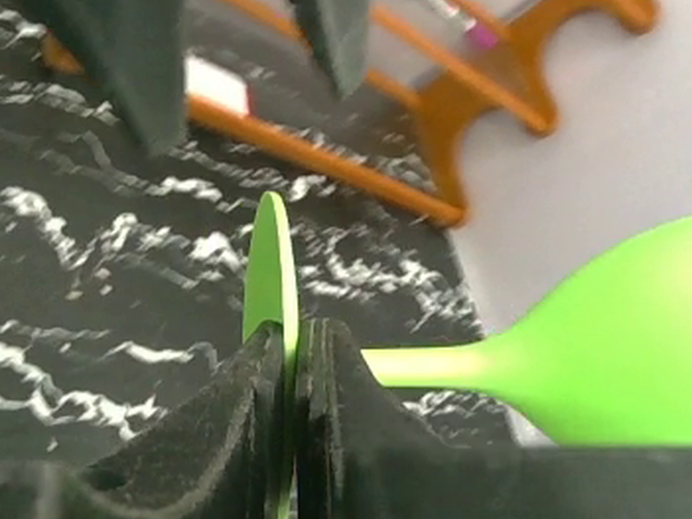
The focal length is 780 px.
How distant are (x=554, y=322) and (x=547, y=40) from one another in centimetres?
74.1

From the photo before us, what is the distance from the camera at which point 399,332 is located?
2.358 ft

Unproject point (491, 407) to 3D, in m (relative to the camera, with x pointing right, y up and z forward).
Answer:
(0.145, -0.147, 0.776)

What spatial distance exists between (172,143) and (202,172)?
42.7cm

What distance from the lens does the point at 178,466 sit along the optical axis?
0.257ft

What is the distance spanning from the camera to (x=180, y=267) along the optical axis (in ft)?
1.834

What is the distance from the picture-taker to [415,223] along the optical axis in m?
0.828

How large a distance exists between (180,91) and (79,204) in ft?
1.117

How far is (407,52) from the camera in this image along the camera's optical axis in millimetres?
882

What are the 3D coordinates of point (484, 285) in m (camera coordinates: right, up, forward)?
(0.152, -0.028, 0.856)

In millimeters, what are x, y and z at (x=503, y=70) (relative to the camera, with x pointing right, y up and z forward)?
(172, 206, 844)

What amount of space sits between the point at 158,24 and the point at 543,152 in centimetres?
68.9

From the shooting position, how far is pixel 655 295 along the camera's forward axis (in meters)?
0.166

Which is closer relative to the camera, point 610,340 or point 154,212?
point 610,340

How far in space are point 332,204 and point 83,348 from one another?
31.8 cm

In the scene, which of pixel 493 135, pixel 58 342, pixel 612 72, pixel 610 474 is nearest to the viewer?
pixel 610 474

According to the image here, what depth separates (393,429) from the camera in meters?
0.089

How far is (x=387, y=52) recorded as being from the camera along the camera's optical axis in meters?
0.879

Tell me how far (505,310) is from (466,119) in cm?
22.7

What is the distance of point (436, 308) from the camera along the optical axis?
782 millimetres

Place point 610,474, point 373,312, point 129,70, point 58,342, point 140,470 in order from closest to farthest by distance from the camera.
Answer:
point 610,474 → point 140,470 → point 129,70 → point 58,342 → point 373,312

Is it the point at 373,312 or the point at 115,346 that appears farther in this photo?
the point at 373,312
